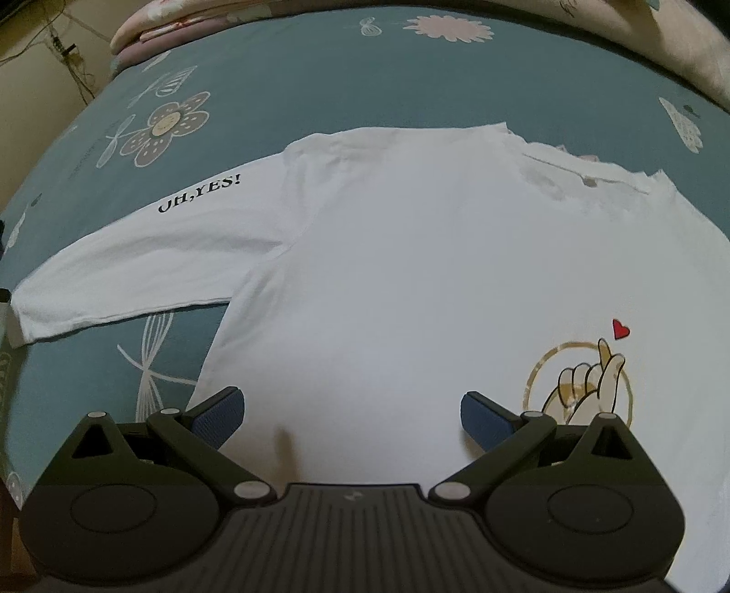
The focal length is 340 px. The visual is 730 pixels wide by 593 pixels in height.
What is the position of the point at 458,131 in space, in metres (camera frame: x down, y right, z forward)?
(-0.166, 0.096, 0.268)

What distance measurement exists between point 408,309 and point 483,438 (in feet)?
0.35

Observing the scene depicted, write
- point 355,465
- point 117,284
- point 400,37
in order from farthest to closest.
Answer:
1. point 400,37
2. point 117,284
3. point 355,465

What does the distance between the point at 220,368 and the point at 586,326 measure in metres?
0.24

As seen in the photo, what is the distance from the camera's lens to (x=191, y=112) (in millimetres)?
390

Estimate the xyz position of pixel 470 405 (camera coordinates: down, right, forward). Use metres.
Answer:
(0.037, 0.047, 0.128)

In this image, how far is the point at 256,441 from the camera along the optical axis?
19.2cm

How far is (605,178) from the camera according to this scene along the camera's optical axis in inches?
8.70

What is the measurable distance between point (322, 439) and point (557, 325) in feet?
0.53

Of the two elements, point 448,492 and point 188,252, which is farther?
point 188,252

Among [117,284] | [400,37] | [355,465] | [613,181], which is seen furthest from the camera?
[400,37]

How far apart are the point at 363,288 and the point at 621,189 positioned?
245 mm

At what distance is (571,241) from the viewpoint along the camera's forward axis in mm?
207

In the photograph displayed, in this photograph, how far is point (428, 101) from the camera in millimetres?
301

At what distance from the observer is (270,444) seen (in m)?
0.19

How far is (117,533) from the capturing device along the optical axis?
3.7 centimetres

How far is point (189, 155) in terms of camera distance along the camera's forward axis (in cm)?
33.8

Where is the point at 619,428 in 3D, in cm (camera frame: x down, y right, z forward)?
(3.2, 7.4, 6.9)

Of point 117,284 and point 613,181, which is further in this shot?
point 117,284

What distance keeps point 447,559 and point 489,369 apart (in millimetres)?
160

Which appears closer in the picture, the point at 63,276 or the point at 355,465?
the point at 355,465

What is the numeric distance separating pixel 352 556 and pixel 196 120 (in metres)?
0.50

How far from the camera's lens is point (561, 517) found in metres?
0.04
